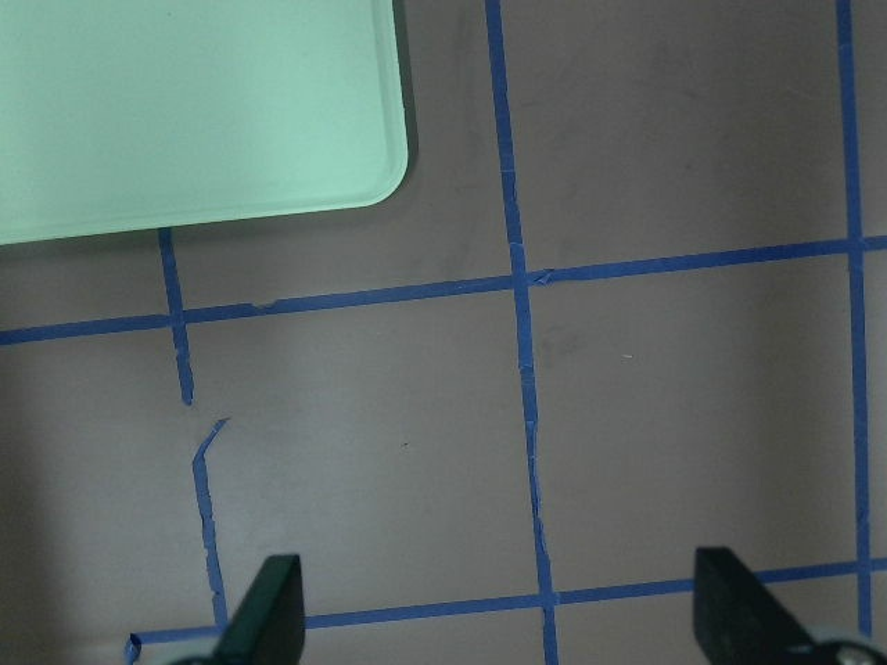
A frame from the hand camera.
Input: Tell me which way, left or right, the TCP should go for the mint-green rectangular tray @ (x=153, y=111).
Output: left
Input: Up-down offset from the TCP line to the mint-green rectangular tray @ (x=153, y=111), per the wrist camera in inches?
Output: 7.1 in up
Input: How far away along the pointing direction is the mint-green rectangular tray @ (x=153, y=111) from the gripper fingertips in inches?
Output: 11.6 in
